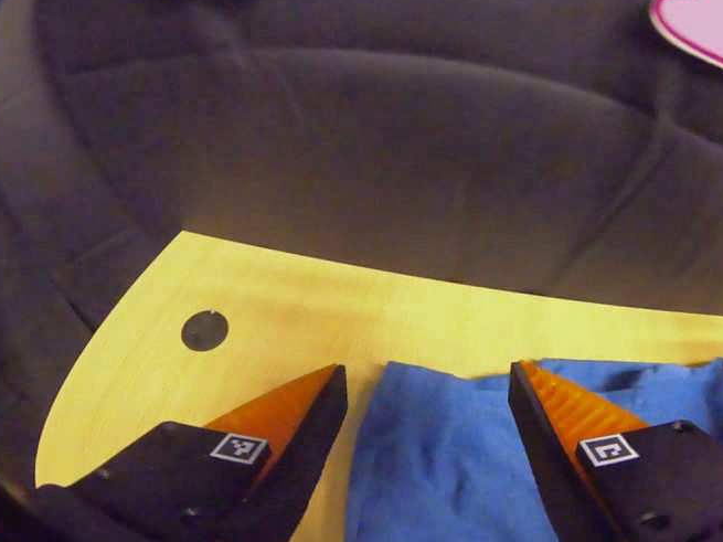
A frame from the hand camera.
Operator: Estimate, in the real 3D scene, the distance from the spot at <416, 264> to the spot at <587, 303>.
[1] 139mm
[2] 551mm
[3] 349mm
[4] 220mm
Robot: [4]
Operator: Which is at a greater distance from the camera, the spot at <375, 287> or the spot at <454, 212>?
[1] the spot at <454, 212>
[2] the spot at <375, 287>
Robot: [2]
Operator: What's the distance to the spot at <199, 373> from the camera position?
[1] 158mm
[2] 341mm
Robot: [2]
